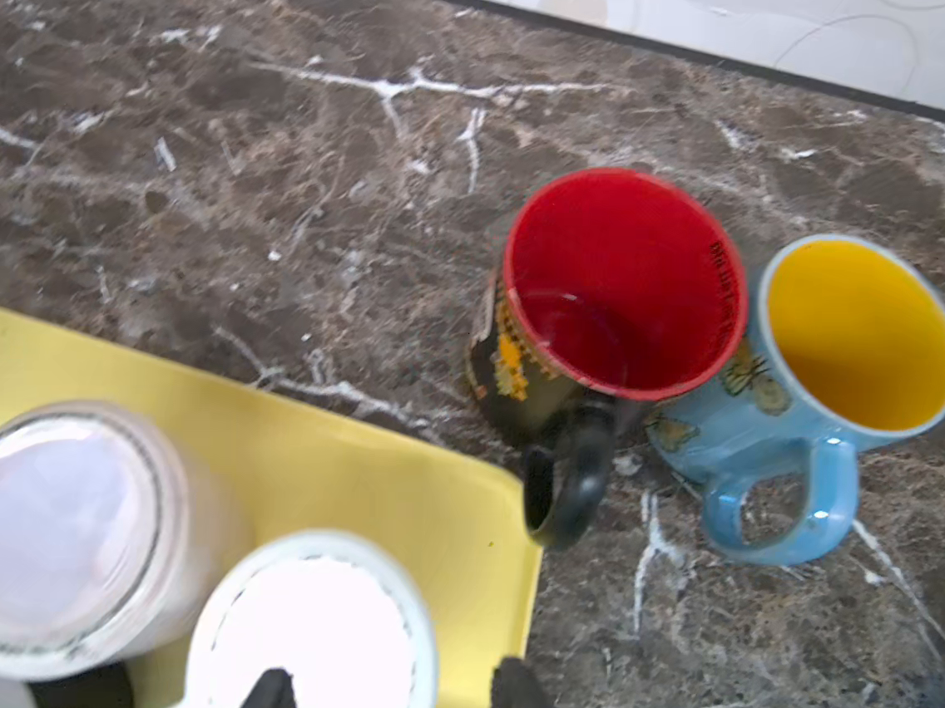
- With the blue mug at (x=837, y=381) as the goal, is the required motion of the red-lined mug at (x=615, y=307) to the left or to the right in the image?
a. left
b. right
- b
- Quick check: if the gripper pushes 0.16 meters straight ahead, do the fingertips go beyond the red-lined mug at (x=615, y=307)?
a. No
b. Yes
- a
